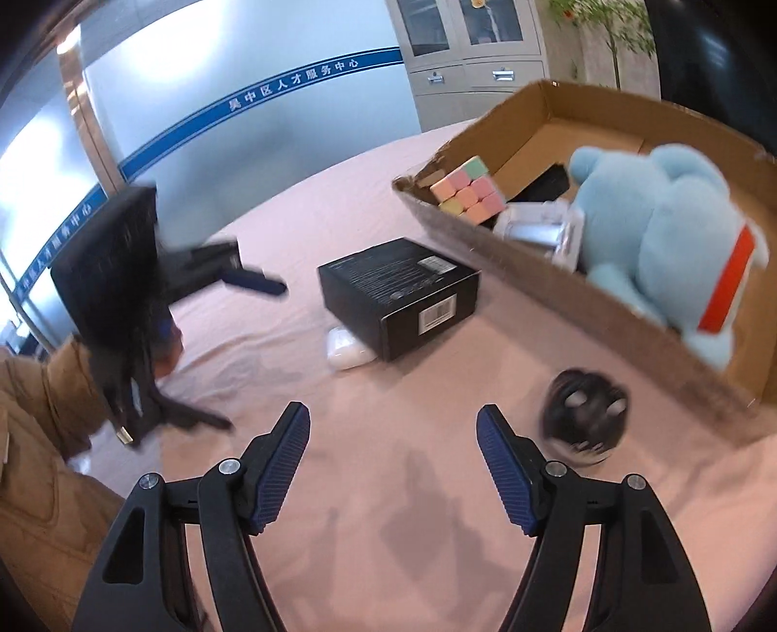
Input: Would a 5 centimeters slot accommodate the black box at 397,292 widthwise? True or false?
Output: false
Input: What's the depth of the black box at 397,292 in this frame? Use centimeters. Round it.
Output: 23 centimeters
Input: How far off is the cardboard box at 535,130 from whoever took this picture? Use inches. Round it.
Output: 15 inches
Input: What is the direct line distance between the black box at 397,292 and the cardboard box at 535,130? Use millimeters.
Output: 405 millimeters
